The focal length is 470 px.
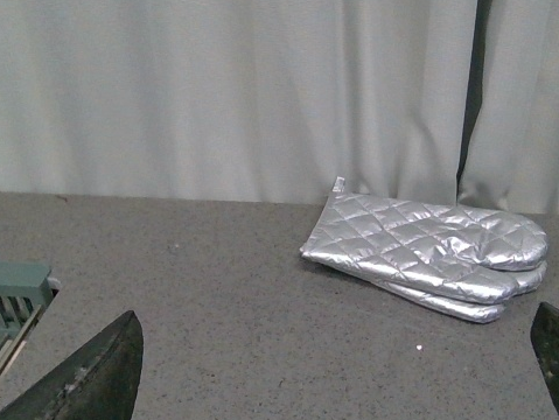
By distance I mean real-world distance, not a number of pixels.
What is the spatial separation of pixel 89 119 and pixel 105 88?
0.168ft

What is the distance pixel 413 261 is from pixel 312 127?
222mm

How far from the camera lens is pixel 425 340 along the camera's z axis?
1.454ft

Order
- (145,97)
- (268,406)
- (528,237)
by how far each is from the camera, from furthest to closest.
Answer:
(145,97)
(528,237)
(268,406)

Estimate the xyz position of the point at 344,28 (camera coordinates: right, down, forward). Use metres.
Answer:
(0.076, -0.209, 0.548)

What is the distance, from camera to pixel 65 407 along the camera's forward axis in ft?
0.227

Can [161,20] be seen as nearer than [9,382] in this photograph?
No

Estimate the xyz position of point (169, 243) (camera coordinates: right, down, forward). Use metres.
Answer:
(-0.134, 0.041, 0.574)

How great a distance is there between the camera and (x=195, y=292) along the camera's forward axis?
0.496 metres

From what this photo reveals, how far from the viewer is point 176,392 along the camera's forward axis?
0.383m

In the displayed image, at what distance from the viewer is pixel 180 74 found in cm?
58.2

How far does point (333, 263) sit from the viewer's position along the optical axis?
496 millimetres

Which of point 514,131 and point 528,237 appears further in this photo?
point 514,131

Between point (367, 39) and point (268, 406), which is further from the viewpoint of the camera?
point (367, 39)

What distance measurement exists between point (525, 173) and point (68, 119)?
616 millimetres

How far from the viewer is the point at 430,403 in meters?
0.379

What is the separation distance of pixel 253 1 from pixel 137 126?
21.8 centimetres

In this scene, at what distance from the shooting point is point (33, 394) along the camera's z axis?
7.1 centimetres

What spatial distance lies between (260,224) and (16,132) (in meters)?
0.352

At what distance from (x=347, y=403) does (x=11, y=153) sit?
1.839ft

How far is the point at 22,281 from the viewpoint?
0.480 m

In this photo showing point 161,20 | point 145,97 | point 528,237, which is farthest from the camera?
point 145,97

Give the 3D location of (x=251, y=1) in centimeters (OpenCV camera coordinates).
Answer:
(-3.1, -23.4, 53.8)
